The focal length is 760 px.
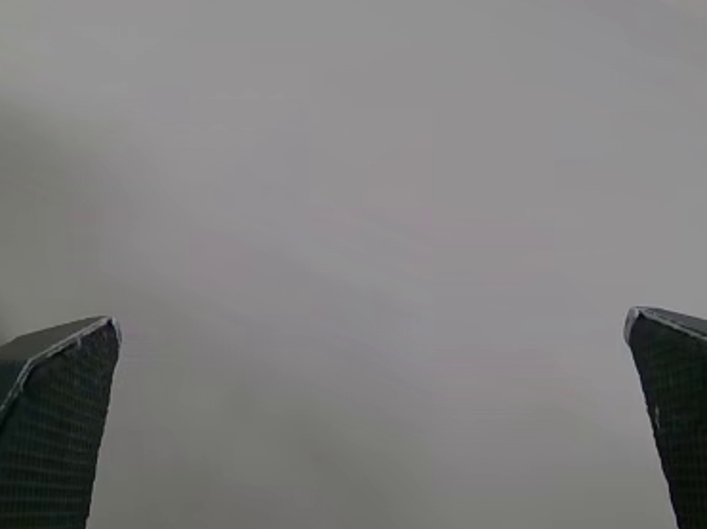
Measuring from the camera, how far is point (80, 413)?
0.086 m

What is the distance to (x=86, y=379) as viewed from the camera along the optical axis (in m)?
0.089

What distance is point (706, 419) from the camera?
8.5 centimetres

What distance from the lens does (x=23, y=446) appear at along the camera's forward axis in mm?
68

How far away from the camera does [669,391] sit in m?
0.093

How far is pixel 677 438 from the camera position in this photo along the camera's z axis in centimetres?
9.1

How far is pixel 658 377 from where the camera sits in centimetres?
9.6
